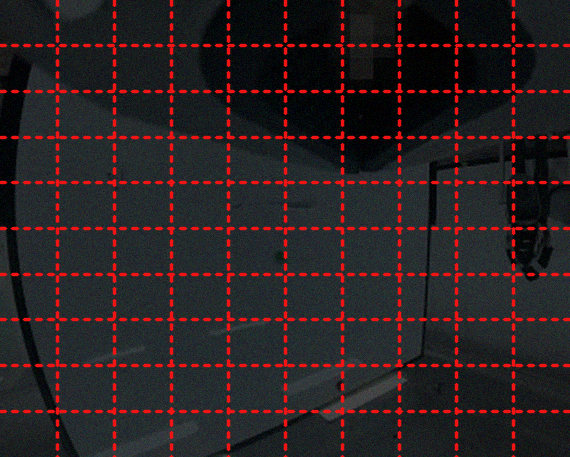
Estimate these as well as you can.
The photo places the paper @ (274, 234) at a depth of 0.65 m.
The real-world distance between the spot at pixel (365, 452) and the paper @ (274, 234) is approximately 3.22 m.
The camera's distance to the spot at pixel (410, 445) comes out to 2.30 m.
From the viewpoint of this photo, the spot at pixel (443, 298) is 3.19 m away.
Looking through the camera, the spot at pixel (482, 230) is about 2.84 m away.
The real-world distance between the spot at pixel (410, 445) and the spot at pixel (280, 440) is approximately 1.68 m.
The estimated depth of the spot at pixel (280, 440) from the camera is 2.81 m.
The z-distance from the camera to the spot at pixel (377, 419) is 2.89 m.
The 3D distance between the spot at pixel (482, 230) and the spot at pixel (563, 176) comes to 1.15 m.
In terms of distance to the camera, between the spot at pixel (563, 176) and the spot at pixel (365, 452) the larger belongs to the spot at pixel (365, 452).
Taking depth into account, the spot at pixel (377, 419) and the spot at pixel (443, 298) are 1.94 m apart.
